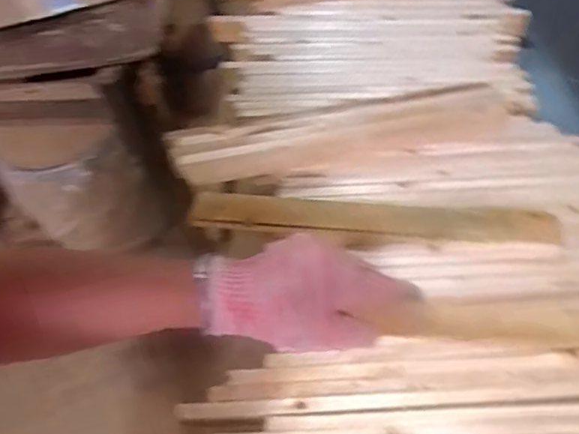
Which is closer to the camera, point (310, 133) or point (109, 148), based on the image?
point (310, 133)

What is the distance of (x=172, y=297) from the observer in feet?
1.293

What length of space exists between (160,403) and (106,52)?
34.42 inches

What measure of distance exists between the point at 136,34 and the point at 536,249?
0.910 meters

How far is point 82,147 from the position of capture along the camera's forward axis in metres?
1.271

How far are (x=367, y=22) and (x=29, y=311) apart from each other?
2.698 feet

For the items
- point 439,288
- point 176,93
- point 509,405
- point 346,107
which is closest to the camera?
point 509,405

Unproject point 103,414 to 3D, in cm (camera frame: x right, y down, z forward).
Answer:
(-46.6, 51.0, 140.0)

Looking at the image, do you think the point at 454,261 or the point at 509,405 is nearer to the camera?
the point at 509,405

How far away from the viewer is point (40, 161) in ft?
4.406

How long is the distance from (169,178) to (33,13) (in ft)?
1.385

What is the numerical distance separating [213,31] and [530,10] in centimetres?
65.3

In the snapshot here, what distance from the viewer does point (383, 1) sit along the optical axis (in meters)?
1.014

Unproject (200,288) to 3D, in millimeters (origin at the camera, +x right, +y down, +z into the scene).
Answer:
(-63, 52, 389)

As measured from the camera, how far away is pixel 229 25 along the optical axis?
1067mm

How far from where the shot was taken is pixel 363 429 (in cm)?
53.8

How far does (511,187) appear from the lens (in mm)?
692

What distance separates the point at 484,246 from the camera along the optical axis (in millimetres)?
636

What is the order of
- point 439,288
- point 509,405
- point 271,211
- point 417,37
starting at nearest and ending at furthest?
point 509,405, point 439,288, point 271,211, point 417,37

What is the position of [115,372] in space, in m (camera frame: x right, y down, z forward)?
(-0.462, 0.426, 1.481)

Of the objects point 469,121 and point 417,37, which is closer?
point 469,121

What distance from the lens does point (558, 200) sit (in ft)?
2.184

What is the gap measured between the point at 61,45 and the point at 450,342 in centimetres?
98.2
